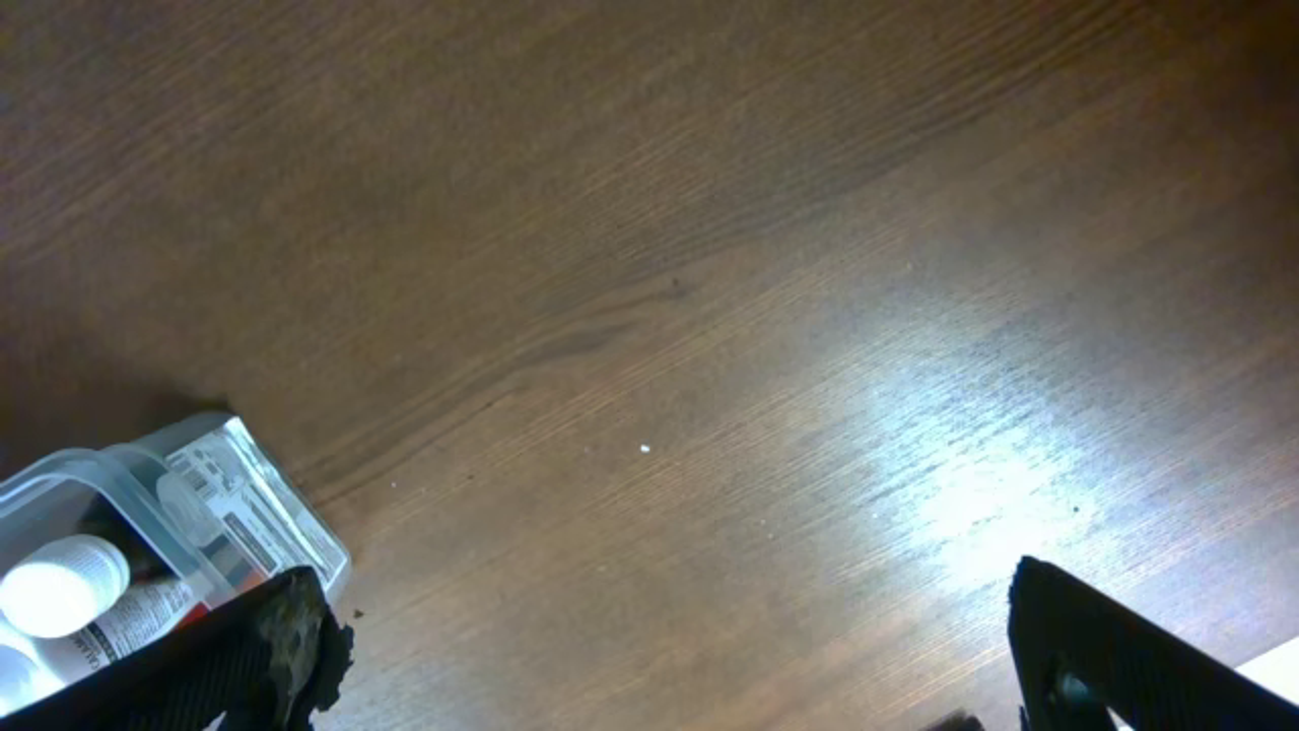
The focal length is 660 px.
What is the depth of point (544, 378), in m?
0.334
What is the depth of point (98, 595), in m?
0.226
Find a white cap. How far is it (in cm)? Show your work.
Position in the image: (65, 585)
Endpoints: (39, 551), (89, 620)
Size in pixels = sqrt((89 - 39)^2 + (620 - 551)^2) = 85 px
Physical size ≈ 2.9 cm
Distance = focal length * physical size / size in pixels = 660 * 2.9 / 85 = 22.5 cm
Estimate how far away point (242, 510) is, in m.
0.287
